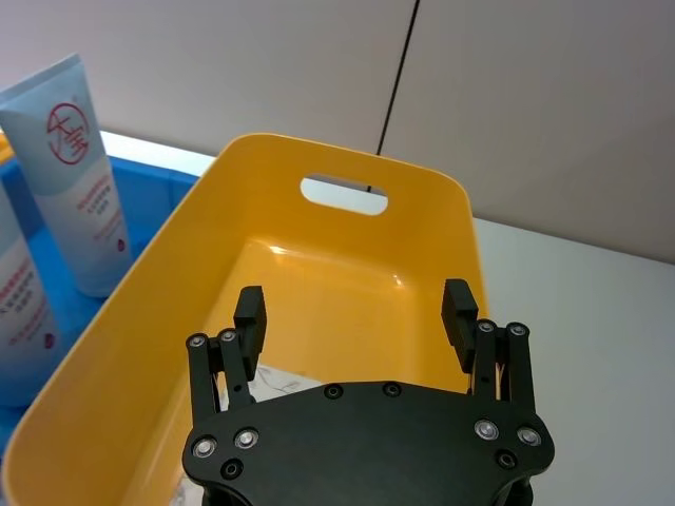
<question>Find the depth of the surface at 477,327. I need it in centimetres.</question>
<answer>About 15.6 centimetres from the camera.</answer>
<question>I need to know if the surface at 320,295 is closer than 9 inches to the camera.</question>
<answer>no</answer>
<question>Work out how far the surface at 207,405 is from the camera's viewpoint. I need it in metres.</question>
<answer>Roughly 0.132 metres.</answer>
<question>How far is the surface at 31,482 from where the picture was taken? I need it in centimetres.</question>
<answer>I'd say 15.4 centimetres.</answer>
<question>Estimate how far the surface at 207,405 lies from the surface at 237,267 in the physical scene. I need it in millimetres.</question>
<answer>approx 244 millimetres</answer>
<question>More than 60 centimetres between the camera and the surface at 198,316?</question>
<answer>no</answer>
